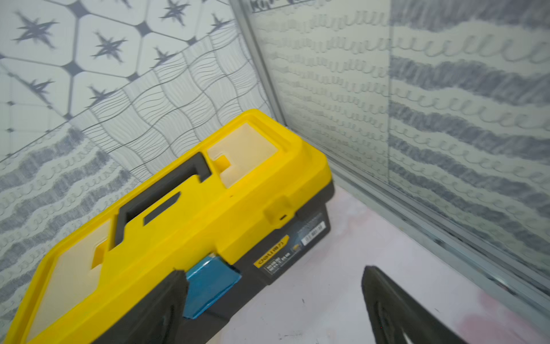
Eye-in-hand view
> Would moving the gripper 30 cm in its pointing direction leave it still before the handle near (195, 166)? True or false?
False.
> Is the gripper more to the left than the handle near (195, 166) is? True or false?
False.
